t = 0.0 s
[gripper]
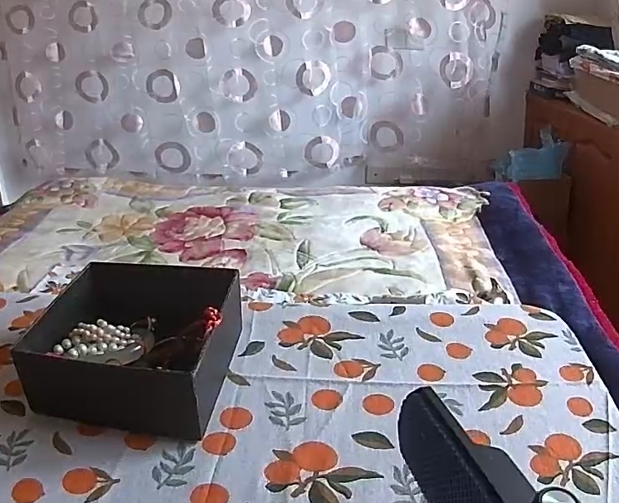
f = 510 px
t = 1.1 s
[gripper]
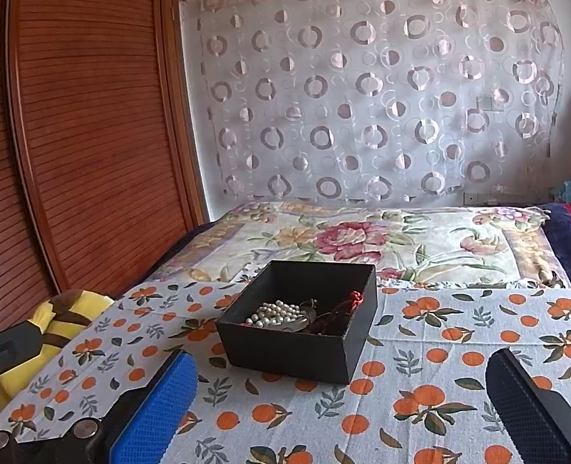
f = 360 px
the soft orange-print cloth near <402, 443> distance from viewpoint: 0.22 m
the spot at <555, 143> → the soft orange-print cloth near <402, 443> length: 2.20 m
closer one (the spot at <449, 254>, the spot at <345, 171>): The spot at <449, 254>
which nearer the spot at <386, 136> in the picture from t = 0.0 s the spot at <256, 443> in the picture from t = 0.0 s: The spot at <256, 443> in the picture from t = 0.0 s
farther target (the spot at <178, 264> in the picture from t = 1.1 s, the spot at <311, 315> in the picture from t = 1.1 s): The spot at <178, 264> in the picture from t = 1.1 s
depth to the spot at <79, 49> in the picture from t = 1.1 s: 0.90 m
